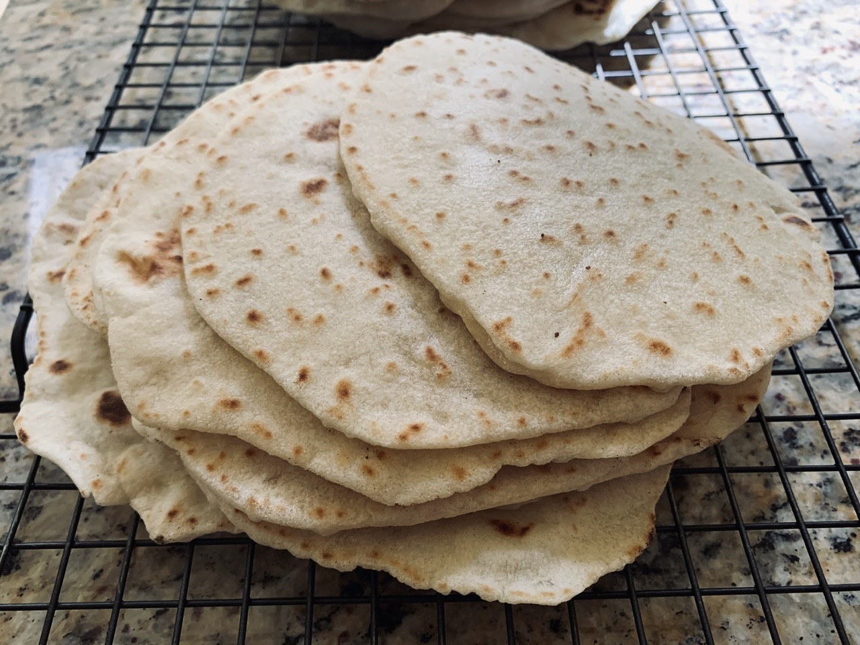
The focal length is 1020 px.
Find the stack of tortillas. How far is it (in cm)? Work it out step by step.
Pixel: (414, 316)
Edge pixels: (40, 346), (829, 285)
Span in the image = sqrt((829 - 40)**2 + (346 - 285)**2) = 791 px
Real span ~ 25.5 cm
Distance = focal length * real span / span in the image = 1020 * 25.5 / 791 = 32.9 cm
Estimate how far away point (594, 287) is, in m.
0.318
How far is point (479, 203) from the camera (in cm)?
33.6
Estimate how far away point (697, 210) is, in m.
0.351
